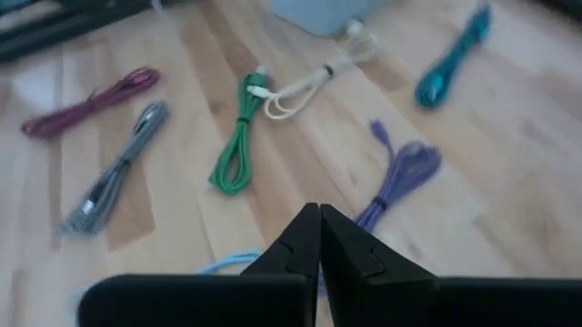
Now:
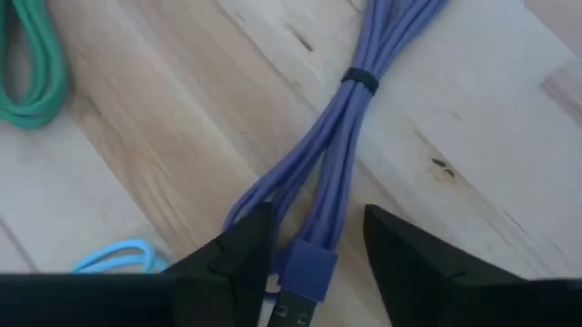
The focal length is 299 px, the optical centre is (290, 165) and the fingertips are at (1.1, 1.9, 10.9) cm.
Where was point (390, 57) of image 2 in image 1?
[396, 196]
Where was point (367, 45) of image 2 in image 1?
[386, 188]
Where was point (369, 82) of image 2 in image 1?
[383, 205]
